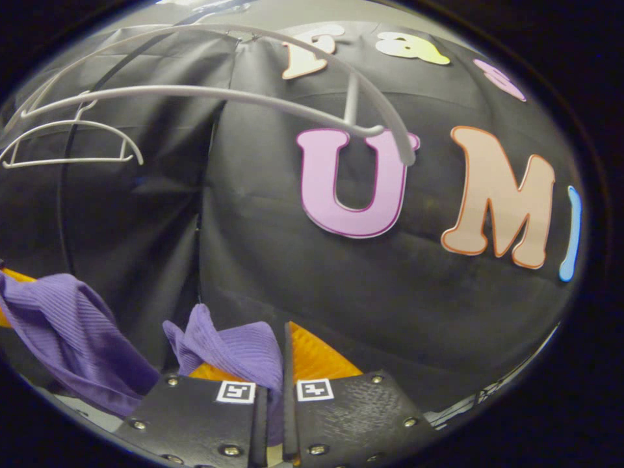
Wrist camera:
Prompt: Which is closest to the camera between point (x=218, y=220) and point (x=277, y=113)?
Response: Point (x=277, y=113).

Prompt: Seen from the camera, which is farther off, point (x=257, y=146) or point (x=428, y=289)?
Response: Point (x=257, y=146).

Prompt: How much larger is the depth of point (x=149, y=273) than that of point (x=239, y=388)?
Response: 46.4 centimeters.

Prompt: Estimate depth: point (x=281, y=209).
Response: 56.4 centimeters.

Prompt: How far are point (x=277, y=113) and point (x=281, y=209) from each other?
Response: 34.9 centimeters.

